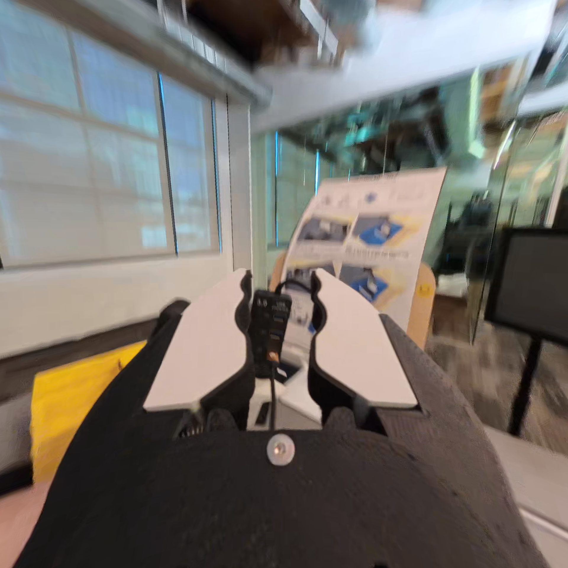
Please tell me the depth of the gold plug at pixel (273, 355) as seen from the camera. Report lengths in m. roughly 0.28 meters
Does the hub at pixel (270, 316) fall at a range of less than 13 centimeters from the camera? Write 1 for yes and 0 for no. 0
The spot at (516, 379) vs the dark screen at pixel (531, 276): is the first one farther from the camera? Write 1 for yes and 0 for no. 1
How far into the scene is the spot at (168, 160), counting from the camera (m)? roughly 2.95 meters
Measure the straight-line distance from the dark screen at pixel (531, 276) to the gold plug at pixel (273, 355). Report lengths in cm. roughly 83 centimeters
